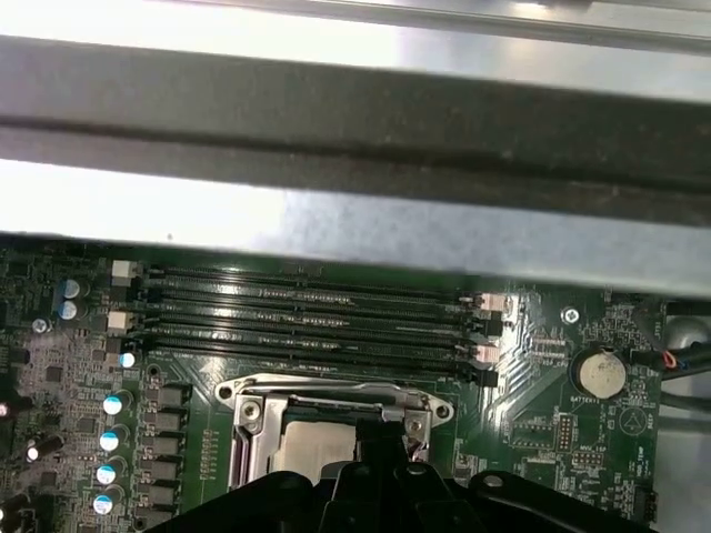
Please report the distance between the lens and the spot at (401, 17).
221 millimetres
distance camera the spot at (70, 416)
188 millimetres
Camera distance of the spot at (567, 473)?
191 millimetres
